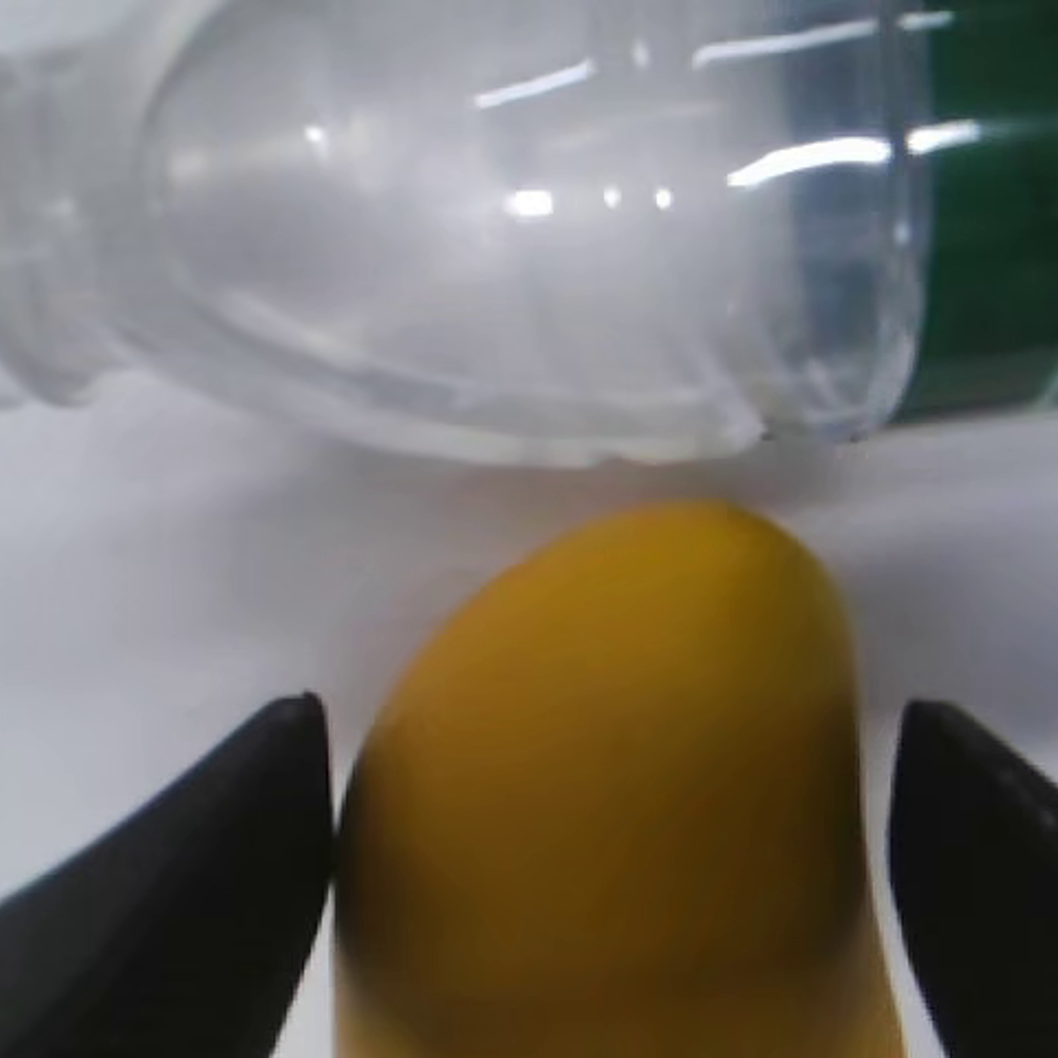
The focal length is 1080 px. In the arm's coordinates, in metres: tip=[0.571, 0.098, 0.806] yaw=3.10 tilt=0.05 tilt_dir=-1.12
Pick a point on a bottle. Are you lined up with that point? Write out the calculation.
Bottle: pixel (569, 232)
Spot straight below the gripper: (611, 812)
Gap right in the image ~ -0.004 m
Gap up in the image ~ 0.064 m
Image right, in the arm's axes = (cos(yaw), sin(yaw)) = (cos(3.10), sin(3.10)) = (-0.999, 0.042)
Image up, in the arm's axes = (-sin(yaw), cos(yaw)) = (-0.042, -0.999)
Move = gap right * image right + gap up * image up = -0.004 * (-0.999, 0.042) + 0.064 * (-0.042, -0.999) = (0.001, -0.064) m
Target = tip + move = (0.571, 0.098) + (0.001, -0.064) = (0.572, 0.034) m
Distance to move = sqrt(0.001**2 + (-0.064)**2) = 0.064 m
Lined up (within 0.02 m)? 0.064 >= 0.02, so no
